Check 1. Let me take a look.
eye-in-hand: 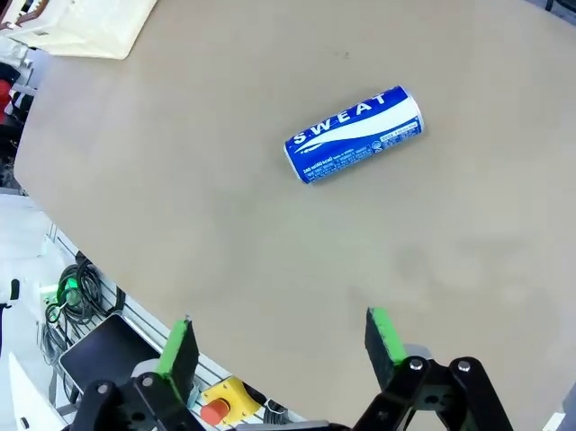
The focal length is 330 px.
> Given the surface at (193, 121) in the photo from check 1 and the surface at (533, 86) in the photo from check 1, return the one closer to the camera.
Closer: the surface at (533, 86) in the photo from check 1
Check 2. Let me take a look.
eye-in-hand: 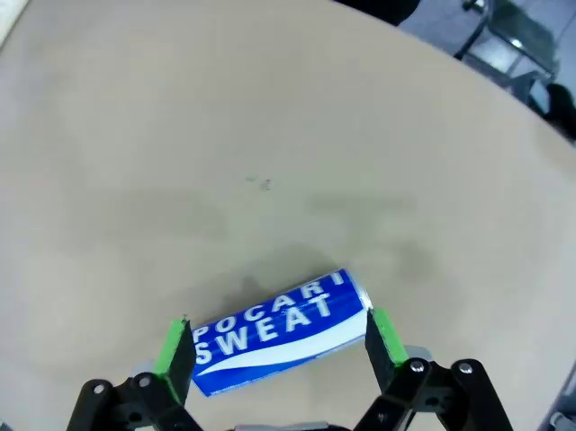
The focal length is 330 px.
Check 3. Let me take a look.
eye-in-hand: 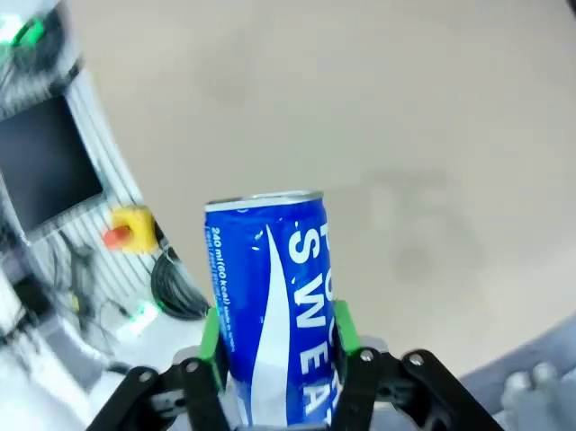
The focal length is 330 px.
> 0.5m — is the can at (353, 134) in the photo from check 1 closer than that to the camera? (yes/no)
yes
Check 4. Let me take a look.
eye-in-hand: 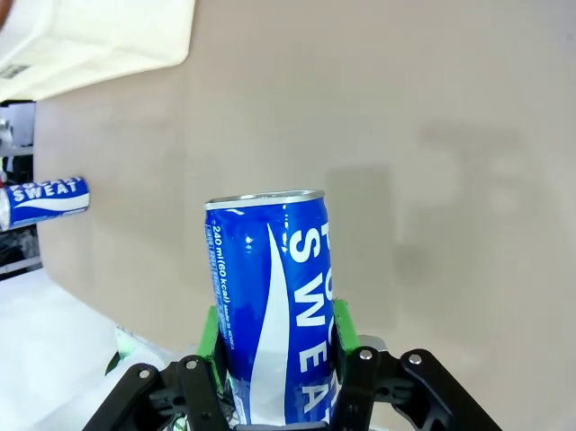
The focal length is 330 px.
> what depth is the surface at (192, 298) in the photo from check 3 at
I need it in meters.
Depth: 0.550m.
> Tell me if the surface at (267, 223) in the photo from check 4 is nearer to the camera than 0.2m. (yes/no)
yes
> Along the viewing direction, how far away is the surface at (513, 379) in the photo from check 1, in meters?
Approximately 0.259m.
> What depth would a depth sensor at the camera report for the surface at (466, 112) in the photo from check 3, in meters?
It's 0.288m away.
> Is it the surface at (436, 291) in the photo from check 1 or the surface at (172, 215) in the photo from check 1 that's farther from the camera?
The farther one is the surface at (172, 215) in the photo from check 1.
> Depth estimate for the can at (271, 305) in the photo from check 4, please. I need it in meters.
Roughly 0.114m from the viewpoint.
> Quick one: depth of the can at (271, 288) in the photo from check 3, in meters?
I'd estimate 0.114m.
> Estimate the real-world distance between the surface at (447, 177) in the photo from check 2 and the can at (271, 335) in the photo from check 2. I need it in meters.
Just about 0.192m.
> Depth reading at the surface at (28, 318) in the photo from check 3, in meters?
About 0.577m.
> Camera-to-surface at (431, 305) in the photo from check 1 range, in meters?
It's 0.299m away.
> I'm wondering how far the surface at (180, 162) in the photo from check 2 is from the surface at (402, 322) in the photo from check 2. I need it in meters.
It comes to 0.227m.
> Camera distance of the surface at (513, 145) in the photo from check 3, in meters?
Looks like 0.286m.
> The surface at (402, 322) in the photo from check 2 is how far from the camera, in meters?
0.252m or so.
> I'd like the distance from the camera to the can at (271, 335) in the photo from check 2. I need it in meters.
About 0.199m.
